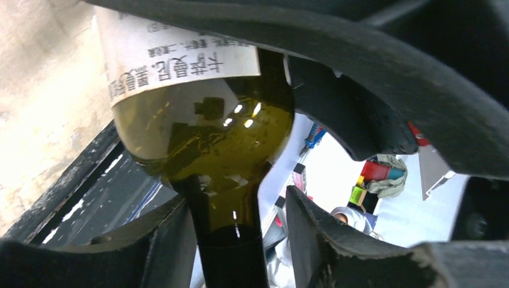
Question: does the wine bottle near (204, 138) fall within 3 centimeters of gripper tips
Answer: no

